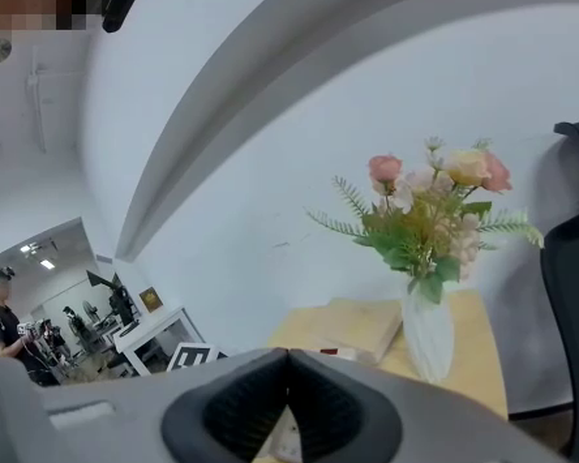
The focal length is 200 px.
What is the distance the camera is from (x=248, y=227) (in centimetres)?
72.2

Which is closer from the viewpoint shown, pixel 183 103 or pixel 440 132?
pixel 440 132

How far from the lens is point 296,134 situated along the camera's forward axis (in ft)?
1.67

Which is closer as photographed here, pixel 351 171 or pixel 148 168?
pixel 351 171

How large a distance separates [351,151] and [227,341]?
137.6 cm

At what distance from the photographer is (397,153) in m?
0.40

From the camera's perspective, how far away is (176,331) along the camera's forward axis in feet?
6.17

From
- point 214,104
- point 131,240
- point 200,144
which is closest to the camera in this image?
point 214,104

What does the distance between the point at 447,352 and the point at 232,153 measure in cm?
75.6

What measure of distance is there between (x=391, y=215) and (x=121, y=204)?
1454 mm

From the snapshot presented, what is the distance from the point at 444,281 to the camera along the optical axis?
158 mm

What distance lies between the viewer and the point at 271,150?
56.5 centimetres

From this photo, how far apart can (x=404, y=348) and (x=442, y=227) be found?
1.051 ft

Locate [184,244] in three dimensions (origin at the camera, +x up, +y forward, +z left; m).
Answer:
(-0.067, 1.049, 0.603)

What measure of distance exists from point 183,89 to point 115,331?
3210 mm

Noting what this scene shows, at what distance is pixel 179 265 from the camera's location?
1198 millimetres

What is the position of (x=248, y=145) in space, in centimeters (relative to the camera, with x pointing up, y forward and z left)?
(27.6, 60.0, 12.9)

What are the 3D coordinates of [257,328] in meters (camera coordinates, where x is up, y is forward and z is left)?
(-0.501, 0.942, 0.167)

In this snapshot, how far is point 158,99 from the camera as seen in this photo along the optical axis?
1.695 ft

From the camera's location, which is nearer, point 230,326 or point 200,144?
point 200,144

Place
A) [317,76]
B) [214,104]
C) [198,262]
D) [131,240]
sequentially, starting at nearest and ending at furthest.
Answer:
[317,76], [214,104], [198,262], [131,240]

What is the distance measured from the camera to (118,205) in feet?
3.61

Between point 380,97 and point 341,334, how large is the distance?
1.793 feet
